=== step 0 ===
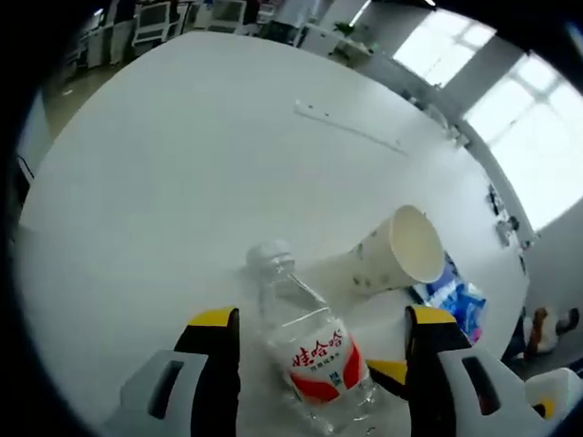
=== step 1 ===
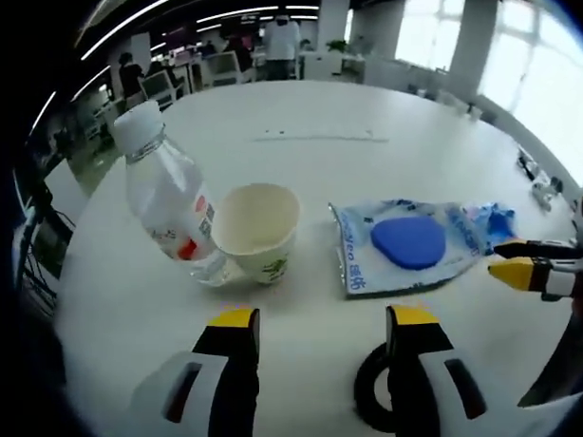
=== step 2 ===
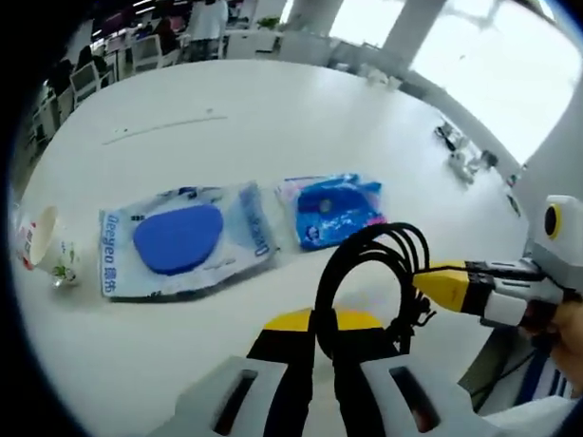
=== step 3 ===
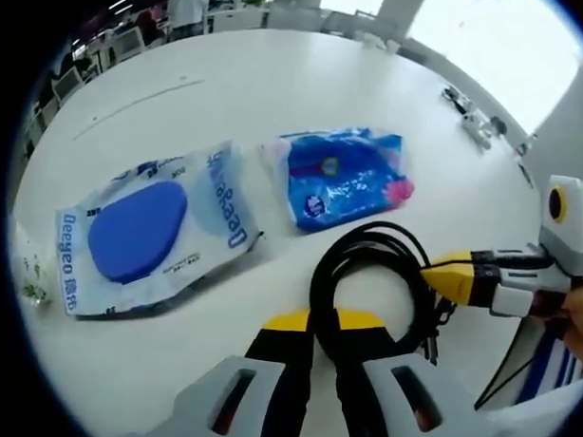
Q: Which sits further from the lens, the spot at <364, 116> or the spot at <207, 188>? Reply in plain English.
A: The spot at <364, 116>, I'd say.
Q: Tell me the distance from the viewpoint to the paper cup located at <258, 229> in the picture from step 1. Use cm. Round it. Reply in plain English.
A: It's 20 cm away.
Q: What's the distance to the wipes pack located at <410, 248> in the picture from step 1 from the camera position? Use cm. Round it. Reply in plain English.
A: It's about 20 cm away.
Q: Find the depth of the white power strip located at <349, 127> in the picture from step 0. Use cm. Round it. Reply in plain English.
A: Approximately 35 cm.
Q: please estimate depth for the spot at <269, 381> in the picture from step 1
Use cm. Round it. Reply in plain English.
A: The camera is 14 cm from the spot at <269, 381> in the picture from step 1.
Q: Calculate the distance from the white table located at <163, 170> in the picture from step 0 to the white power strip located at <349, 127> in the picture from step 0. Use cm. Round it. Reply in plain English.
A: I'd say 32 cm.
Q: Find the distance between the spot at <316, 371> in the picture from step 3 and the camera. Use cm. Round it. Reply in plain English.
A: 11 cm or so.
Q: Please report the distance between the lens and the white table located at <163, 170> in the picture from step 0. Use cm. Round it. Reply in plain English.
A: Roughly 18 cm.
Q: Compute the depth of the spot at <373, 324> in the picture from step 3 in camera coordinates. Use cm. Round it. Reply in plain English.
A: It's roughly 8 cm from the lens.
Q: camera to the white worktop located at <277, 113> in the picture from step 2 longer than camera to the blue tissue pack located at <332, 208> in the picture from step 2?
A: yes
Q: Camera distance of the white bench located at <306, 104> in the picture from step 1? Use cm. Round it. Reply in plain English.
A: About 52 cm.
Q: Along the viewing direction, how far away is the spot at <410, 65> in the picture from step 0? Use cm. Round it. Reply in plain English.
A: Around 242 cm.
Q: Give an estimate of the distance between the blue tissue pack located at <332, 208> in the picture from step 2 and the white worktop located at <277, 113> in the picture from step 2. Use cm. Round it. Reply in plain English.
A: Estimated: 27 cm.
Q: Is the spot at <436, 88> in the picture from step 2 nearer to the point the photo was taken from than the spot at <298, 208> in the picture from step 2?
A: no
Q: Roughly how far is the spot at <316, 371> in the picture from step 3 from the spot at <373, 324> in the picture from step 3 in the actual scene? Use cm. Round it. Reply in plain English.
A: Around 6 cm.
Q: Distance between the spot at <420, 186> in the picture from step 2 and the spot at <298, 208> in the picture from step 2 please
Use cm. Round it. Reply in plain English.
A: About 29 cm, straight-line.
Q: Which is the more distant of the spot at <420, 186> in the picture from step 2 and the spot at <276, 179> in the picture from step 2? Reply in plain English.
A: I think the spot at <420, 186> in the picture from step 2.
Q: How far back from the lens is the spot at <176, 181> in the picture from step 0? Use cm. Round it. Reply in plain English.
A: 18 cm.
